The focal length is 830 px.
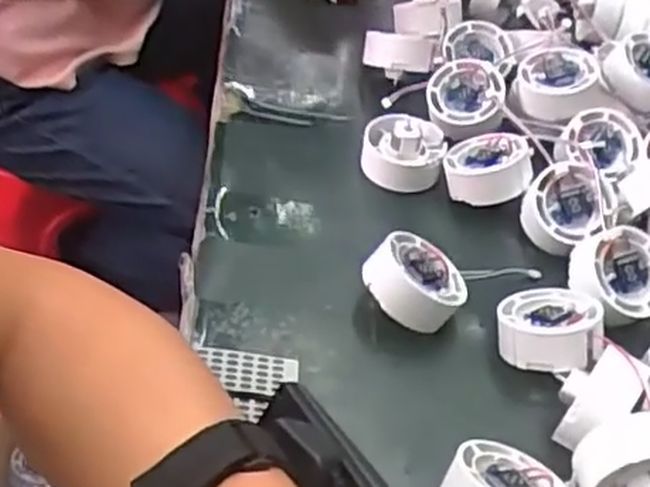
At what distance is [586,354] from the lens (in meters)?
0.422

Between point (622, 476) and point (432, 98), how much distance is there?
317 mm

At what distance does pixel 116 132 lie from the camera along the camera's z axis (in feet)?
2.890

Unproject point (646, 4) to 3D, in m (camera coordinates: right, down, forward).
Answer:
(0.266, -0.197, 0.684)

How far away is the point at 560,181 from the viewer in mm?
522

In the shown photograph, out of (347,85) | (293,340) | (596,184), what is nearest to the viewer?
(293,340)

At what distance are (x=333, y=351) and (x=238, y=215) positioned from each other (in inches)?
4.56

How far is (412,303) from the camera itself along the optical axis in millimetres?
441

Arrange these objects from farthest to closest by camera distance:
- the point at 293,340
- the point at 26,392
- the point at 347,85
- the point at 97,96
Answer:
the point at 97,96 → the point at 347,85 → the point at 293,340 → the point at 26,392

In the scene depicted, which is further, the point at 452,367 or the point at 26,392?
the point at 452,367

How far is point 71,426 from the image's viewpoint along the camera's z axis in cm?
34.8

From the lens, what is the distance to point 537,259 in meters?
0.524

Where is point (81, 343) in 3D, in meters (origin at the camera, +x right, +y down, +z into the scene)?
(-0.107, 0.044, 0.365)

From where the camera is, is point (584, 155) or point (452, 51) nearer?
point (584, 155)

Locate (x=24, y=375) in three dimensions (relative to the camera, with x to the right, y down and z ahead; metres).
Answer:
(-0.132, 0.058, 0.364)

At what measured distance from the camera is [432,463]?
1.369 ft

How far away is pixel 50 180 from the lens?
91.0cm

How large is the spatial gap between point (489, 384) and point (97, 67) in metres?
0.638

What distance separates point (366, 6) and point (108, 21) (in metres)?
0.336

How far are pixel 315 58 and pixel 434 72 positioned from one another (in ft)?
0.329

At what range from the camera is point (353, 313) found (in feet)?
1.547

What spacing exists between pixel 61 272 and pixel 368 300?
0.555 ft

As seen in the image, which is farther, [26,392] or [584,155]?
[584,155]
